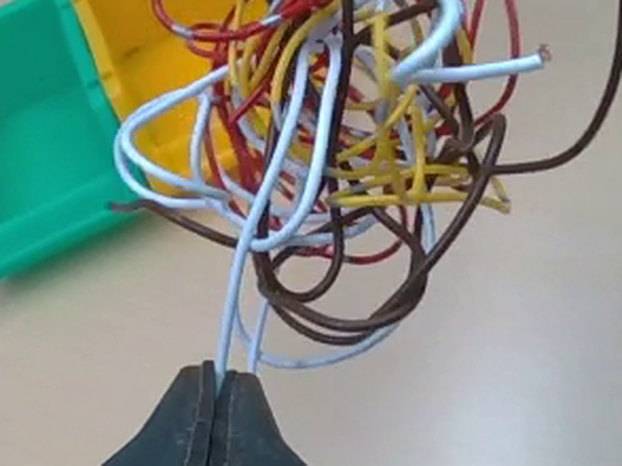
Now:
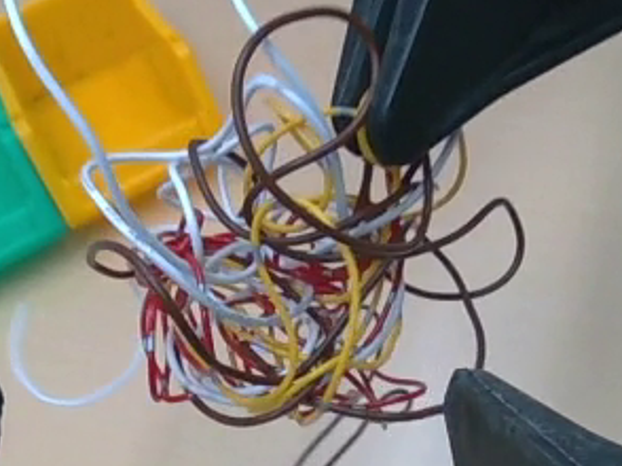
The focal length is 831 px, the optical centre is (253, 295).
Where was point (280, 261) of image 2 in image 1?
moved
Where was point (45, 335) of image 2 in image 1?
[125, 315]
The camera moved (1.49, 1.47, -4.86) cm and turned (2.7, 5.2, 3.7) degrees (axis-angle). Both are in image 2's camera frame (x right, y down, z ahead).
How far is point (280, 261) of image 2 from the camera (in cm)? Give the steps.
Match in image 1: it moved, so can't triangulate
Depth by eye ≈ 16.5 cm
